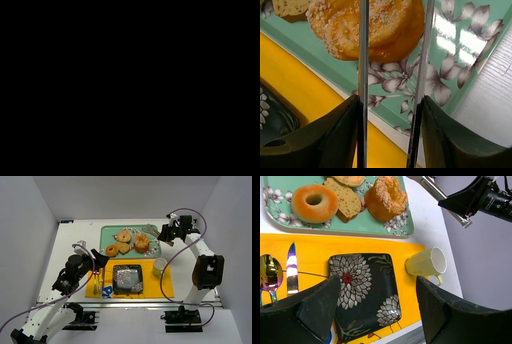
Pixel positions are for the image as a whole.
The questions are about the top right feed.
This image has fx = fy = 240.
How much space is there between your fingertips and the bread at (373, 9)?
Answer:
108 mm
